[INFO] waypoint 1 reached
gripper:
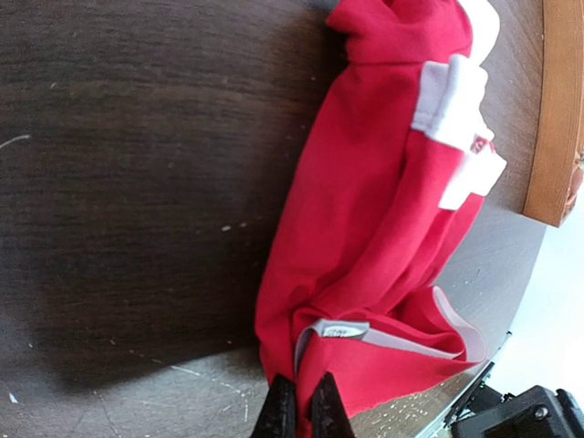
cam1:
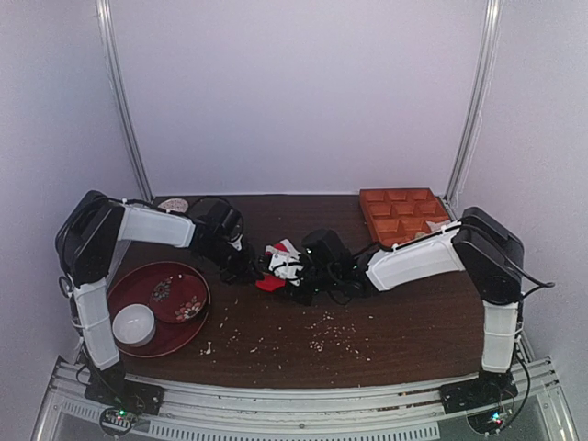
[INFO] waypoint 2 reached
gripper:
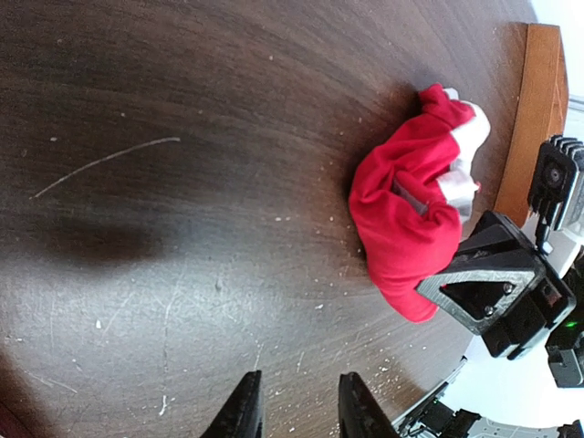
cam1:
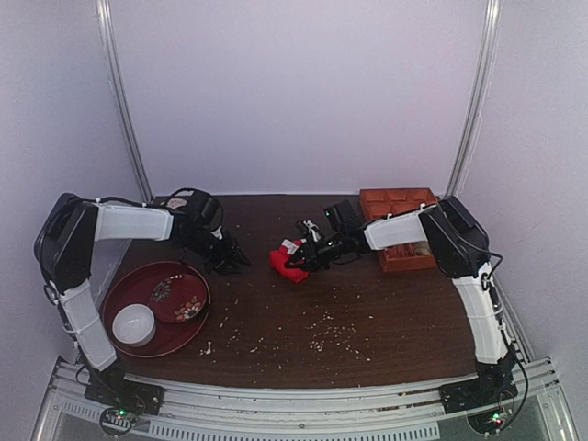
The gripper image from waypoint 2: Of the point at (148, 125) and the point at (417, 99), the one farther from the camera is the point at (417, 99).
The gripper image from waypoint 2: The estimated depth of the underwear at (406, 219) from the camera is 5.4 inches.
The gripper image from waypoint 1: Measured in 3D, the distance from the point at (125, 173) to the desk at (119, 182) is 0.1 inches.
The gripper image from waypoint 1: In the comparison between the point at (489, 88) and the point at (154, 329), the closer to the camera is the point at (154, 329).
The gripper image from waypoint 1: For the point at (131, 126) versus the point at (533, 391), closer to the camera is the point at (131, 126).
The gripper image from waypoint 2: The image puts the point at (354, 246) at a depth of 7.1 inches.
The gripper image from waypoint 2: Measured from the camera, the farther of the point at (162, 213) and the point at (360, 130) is the point at (360, 130).
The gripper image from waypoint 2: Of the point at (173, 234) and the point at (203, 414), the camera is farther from the point at (203, 414).
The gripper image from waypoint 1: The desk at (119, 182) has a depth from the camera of 2.5 inches.
